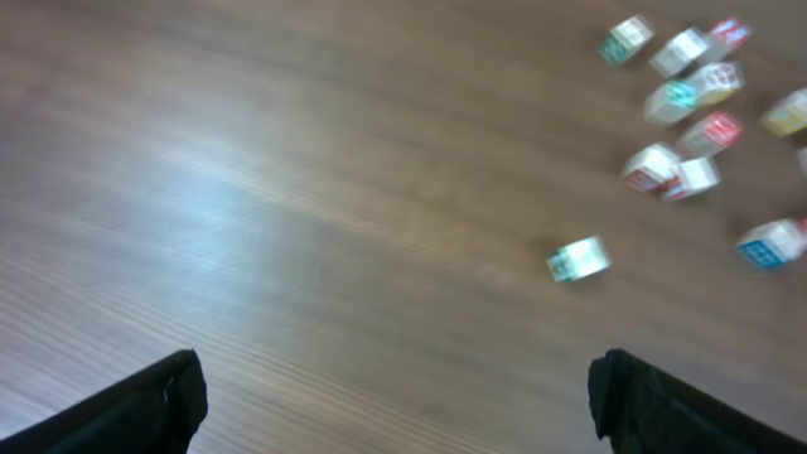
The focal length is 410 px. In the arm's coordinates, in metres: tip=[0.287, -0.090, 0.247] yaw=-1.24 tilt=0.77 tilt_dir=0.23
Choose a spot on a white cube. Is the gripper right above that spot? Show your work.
White cube: at (696, 177)
Where the gripper would land: (373, 361)
Error right in the picture ≈ 0.304 m
Error up in the picture ≈ 0.171 m
Picture right, in the arm's axes = (cos(yaw), sin(yaw)) = (cos(-1.24), sin(-1.24)) = (0.325, -0.946)
Picture up, in the arm's axes = (-sin(yaw), cos(yaw)) = (0.946, 0.325)
Move = error right · picture right + error up · picture up = 0.304 · (0.325, -0.946) + 0.171 · (0.946, 0.325) = (0.261, -0.232) m
Goal = tip + move = (0.287, -0.090) + (0.261, -0.232) = (0.548, -0.322) m
Length of the move = √(0.261² + (-0.232)²) = 0.349 m
Lined up (within 0.02 m)? 0.349 ≥ 0.02, so no
